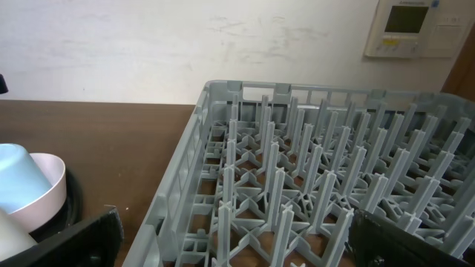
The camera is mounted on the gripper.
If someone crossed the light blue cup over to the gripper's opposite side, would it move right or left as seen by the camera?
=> right
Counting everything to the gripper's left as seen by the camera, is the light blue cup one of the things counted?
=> yes
